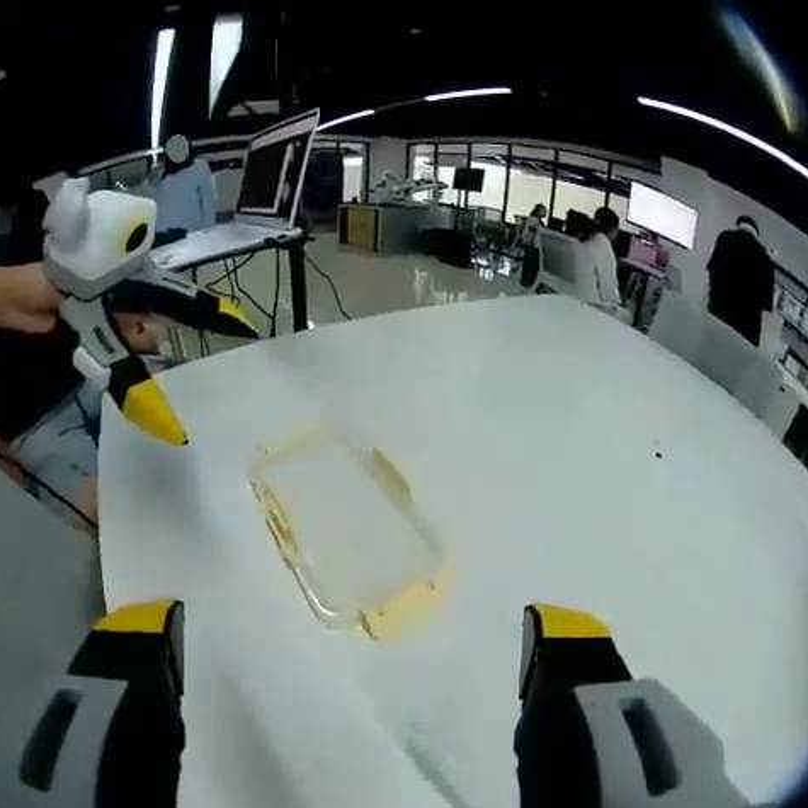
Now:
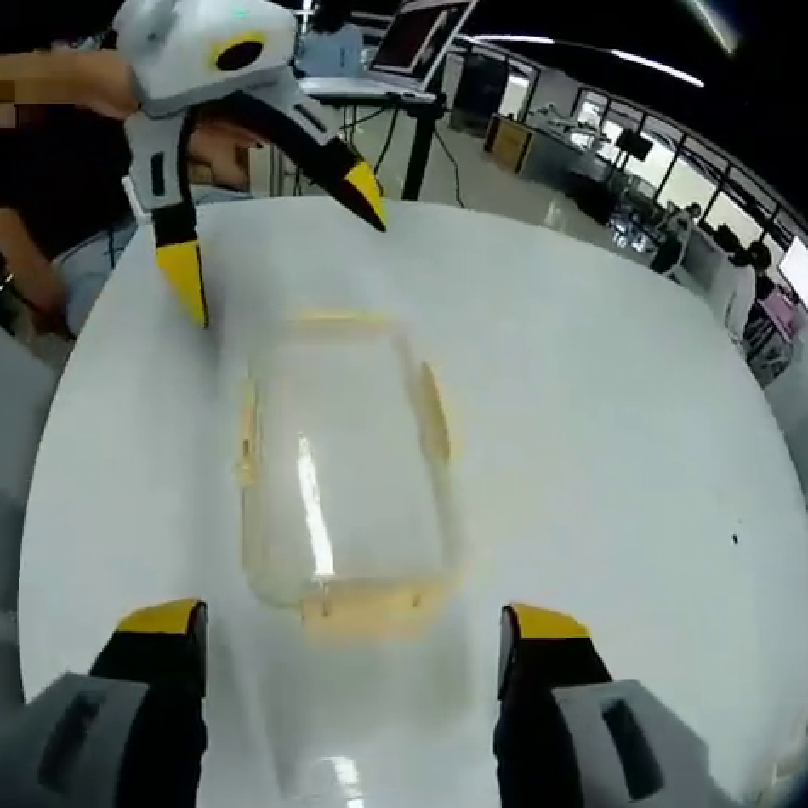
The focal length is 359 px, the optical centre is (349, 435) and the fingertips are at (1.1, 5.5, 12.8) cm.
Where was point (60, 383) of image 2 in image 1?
[99, 540]
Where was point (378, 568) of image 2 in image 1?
[398, 578]
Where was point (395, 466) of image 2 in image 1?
[379, 517]
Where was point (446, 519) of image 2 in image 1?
[429, 538]
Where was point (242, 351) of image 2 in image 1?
[237, 480]
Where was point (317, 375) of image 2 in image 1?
[300, 480]
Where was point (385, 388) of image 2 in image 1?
[350, 473]
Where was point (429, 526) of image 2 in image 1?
[418, 543]
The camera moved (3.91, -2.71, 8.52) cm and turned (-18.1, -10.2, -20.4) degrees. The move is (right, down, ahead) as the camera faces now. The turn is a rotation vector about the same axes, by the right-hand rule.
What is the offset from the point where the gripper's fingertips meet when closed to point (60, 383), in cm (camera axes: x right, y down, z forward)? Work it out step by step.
Match in image 1: (99, 540)
Lens distortion: too large to triangulate
Depth ≈ 19.9 cm
Right of the camera ≈ -21.3 cm
Down from the camera ≈ -3.8 cm
Offset = (right, down, depth) − fingertips = (-21.3, -3.8, 19.9) − (1.1, 5.5, 12.8) = (-22.4, -9.3, 7.1) cm
If I closed now, would that point be between the fingertips? no
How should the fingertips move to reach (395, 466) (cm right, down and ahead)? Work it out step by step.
Match in image 1: (379, 517)
Lens distortion: small
With the camera's turn undone = (379, 517) rotated by (18.1, 10.2, 20.4) degrees = (432, 422)
Shift in y = 422 − 466 = -44 px
Pixels from centre = 422 − 435 = -13 px
Depth = (focal length × move down − pixels from centre × move ahead) ÷ shift = (359 × (-2.71) − (-13) × 8.52) ÷ (-44) = (-972.89 − (-110.76)) ÷ (-44) = -862.13 ÷ (-44) = 19.6 cm
Right of the camera = (x − centre x) × depth ÷ focal length = (395 − 349) × 19.6 ÷ 359 = 2.5 cm
Down from the camera = (y − centre y) × depth ÷ focal length = (466 − 435) × 19.6 ÷ 359 = 1.7 cm
Offset = (right, down, depth) − fingertips = (2.5, 1.7, 19.6) − (1.1, 5.5, 12.8) = (1.4, -3.8, 6.8) cm
If I closed now, would that point be between the fingertips? no
